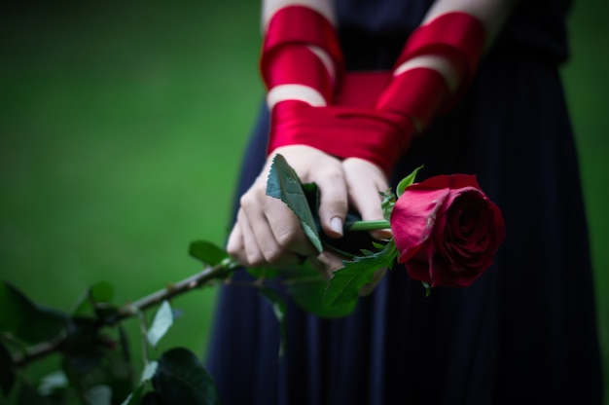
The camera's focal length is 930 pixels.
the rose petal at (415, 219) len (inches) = 2.1
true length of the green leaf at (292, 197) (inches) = 3.1
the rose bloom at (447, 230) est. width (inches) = 3.1
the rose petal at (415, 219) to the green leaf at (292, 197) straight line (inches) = 4.3
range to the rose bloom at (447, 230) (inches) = 25.1
